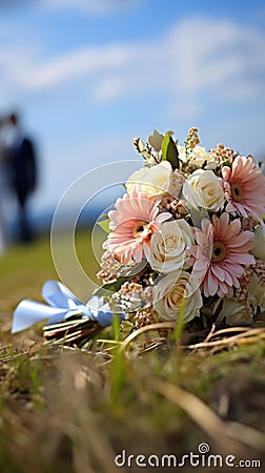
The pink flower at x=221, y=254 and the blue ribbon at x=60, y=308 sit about 42 centimetres from each other.
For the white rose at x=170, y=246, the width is 5 centimetres.
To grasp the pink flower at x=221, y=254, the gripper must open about 10 centimetres.
